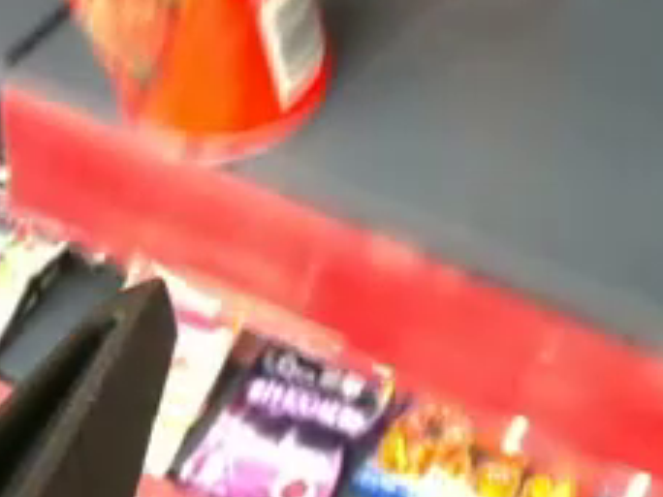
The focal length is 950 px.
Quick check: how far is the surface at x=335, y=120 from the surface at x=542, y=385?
105 mm
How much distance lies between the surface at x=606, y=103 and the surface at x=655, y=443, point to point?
108 mm
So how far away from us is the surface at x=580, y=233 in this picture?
256 mm
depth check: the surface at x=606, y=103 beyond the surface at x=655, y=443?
Yes
